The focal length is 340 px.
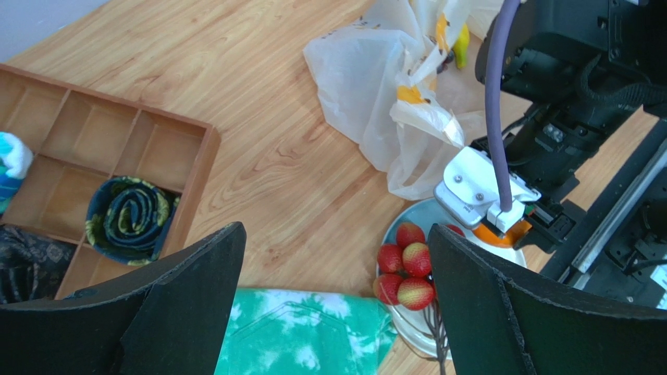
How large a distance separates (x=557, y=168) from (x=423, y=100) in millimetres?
122

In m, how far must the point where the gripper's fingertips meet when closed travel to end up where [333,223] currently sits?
0.302

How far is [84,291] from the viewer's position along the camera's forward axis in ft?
0.247

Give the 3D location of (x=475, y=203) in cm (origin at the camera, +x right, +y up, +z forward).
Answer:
(9.8, -0.9, 24.2)

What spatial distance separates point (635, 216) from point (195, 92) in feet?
2.209

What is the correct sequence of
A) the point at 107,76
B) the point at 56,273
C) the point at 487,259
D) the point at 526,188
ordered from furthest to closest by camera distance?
the point at 107,76 > the point at 56,273 > the point at 526,188 > the point at 487,259

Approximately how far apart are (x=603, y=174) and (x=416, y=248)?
36.8 cm

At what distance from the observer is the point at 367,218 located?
458 mm

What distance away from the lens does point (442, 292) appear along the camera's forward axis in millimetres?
132

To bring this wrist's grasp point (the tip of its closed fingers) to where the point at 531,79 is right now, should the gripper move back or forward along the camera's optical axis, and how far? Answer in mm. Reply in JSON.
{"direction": "forward", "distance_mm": 75}

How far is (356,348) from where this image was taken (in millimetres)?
385

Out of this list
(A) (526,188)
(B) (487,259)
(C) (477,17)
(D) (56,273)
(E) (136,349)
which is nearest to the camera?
(E) (136,349)

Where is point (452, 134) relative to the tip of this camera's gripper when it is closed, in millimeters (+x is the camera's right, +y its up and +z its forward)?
(100, 68, 143)

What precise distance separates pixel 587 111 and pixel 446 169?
105 millimetres

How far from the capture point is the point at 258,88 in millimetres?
480

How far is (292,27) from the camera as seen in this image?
1.672 ft

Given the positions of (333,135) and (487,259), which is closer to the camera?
(487,259)

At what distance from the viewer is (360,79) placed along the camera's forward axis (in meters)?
0.377

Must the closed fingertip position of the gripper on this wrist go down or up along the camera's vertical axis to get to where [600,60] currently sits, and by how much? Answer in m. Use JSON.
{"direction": "up", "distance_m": 0.099}

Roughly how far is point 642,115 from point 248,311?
688 mm

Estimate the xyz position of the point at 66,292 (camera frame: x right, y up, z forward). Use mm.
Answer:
(-289, -108, 356)

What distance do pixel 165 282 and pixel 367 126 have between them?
13.64 inches

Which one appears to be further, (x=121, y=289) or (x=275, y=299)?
(x=275, y=299)

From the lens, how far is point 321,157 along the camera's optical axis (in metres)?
0.469

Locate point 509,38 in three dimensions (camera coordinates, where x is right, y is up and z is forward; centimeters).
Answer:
(11.2, 9.9, 21.8)

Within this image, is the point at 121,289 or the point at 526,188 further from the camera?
the point at 526,188

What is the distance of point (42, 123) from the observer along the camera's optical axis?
425 millimetres
